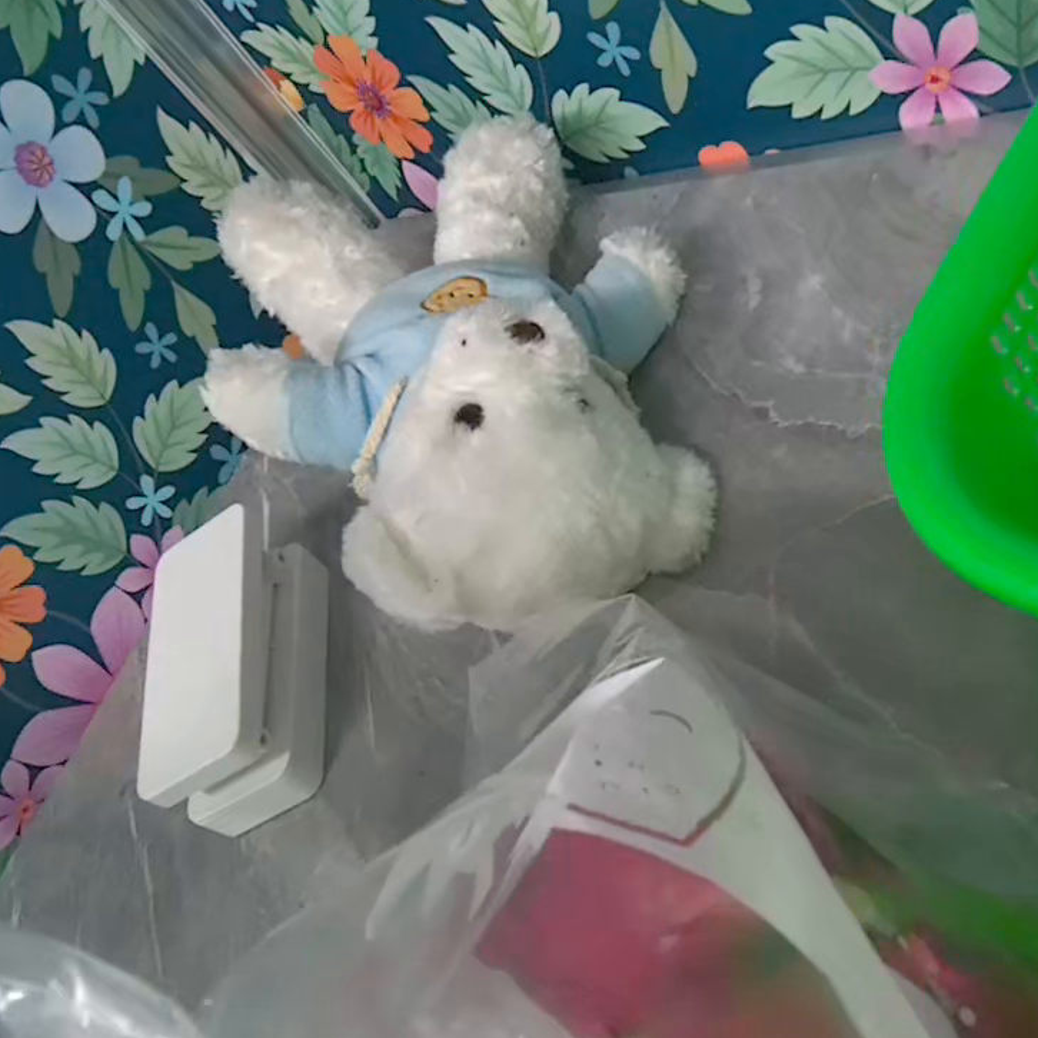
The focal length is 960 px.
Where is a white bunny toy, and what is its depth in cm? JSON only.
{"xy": [456, 391], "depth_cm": 36.7}
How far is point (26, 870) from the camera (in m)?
0.57
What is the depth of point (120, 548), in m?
0.69
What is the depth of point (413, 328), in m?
0.41
